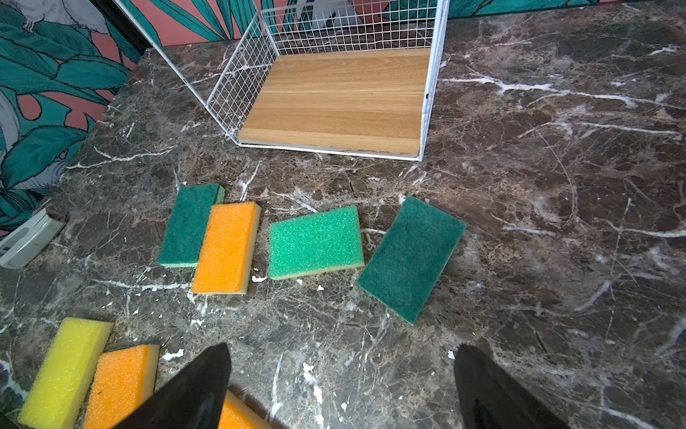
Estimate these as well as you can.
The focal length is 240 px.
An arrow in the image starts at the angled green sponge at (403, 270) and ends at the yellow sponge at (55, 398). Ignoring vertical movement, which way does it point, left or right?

left

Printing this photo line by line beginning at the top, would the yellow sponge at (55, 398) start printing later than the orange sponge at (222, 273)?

yes

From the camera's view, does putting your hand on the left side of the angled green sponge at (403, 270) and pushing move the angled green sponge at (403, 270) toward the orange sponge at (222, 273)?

no

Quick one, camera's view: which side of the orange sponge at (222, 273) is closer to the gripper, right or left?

right

